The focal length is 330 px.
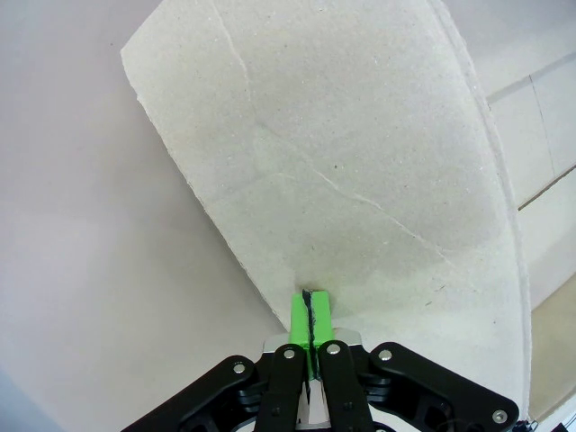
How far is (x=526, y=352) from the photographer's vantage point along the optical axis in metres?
0.133

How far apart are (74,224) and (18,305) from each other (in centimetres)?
12.3

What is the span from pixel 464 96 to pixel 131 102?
0.179m

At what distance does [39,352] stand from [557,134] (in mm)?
514

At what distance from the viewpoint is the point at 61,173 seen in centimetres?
18.6

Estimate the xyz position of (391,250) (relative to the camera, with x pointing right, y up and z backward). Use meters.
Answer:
(0.044, -0.013, -0.130)

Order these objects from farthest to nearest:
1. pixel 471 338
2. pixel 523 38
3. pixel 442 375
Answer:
pixel 523 38 → pixel 471 338 → pixel 442 375

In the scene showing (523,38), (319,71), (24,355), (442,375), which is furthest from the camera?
(24,355)

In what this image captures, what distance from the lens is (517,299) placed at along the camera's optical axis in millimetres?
119

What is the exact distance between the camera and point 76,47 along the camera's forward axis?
15.9 cm

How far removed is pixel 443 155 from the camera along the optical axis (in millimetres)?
101

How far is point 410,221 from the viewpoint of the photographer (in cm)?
12.0

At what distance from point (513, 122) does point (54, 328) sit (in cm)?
41.3

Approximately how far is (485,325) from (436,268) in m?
0.045

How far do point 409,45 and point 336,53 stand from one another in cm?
2.5

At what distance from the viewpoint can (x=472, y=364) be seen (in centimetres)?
14.6

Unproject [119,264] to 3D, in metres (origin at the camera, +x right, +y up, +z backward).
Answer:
(-0.119, -0.032, -0.211)

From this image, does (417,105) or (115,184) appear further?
(115,184)

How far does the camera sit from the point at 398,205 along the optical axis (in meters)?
0.119

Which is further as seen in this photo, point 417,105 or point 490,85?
point 490,85

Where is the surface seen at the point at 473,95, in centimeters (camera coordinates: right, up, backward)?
(6.1, 4.0, -8.8)

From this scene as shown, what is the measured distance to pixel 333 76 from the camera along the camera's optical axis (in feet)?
0.339

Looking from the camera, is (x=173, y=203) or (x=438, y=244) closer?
(x=438, y=244)
